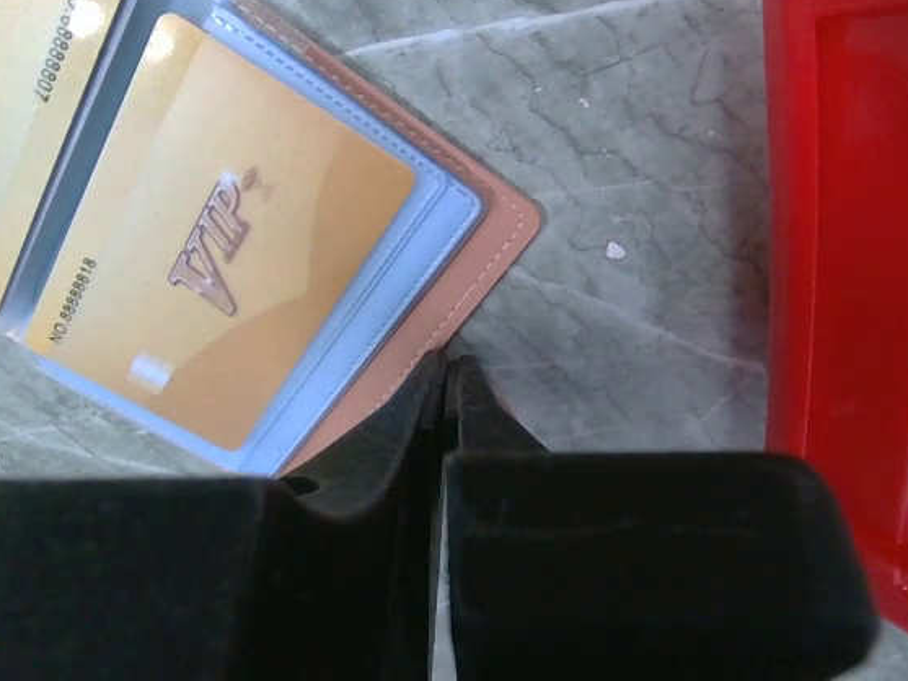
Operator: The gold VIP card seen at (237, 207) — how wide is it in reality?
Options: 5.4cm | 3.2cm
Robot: 5.4cm
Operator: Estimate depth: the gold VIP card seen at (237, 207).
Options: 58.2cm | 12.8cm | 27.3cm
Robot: 12.8cm
